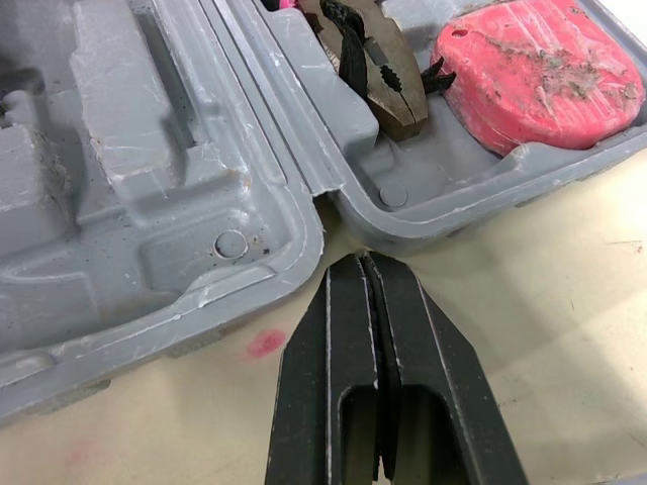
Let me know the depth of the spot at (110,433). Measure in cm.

~8.6cm

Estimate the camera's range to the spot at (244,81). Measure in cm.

~10.5cm

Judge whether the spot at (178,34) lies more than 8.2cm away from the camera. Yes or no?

yes

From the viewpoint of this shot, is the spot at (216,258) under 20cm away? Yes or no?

yes

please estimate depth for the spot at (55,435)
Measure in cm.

~8.4cm

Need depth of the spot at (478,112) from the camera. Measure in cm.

~11.4cm

